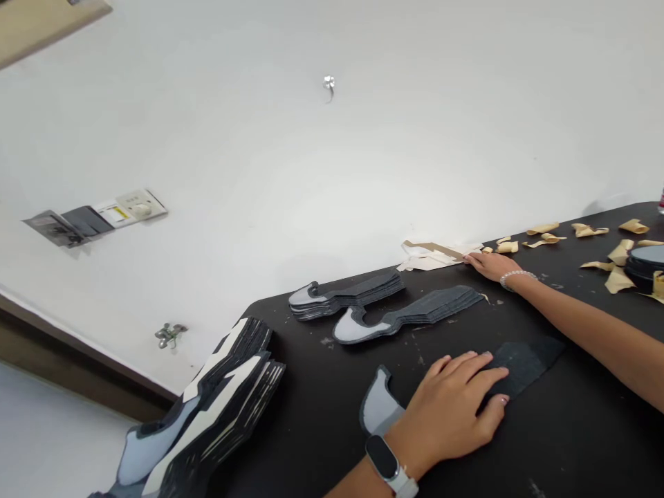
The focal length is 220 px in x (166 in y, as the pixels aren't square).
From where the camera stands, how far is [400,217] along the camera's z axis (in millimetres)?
614

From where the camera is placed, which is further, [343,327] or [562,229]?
[562,229]

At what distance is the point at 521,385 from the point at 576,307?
14.8 centimetres

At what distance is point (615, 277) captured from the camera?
33.3cm

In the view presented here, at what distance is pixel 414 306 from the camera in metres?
0.427

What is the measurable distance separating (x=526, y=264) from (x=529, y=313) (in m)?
0.200

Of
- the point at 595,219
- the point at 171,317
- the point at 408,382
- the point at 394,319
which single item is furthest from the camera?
the point at 171,317

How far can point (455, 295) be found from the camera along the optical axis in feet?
1.382

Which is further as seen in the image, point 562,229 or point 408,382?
point 562,229

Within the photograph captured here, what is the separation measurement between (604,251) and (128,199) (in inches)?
44.90

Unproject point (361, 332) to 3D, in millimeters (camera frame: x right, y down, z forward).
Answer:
(57, 209, 416)

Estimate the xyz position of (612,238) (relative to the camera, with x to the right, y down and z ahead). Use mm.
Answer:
(647, -33, 453)

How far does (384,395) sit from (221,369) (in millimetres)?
289

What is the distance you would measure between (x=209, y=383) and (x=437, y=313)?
0.425 m

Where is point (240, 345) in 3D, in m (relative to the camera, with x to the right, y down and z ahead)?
(-0.178, 0.254, 0.455)

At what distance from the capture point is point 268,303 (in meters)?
0.725

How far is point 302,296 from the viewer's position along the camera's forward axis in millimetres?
592

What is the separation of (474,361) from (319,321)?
0.354 metres

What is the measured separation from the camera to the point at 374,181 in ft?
1.992

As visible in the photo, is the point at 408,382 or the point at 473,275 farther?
the point at 473,275

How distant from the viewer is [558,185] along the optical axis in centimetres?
55.3

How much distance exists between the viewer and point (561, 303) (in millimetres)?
277

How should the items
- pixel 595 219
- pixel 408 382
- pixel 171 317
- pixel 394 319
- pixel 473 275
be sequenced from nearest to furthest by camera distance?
pixel 408 382, pixel 394 319, pixel 473 275, pixel 595 219, pixel 171 317
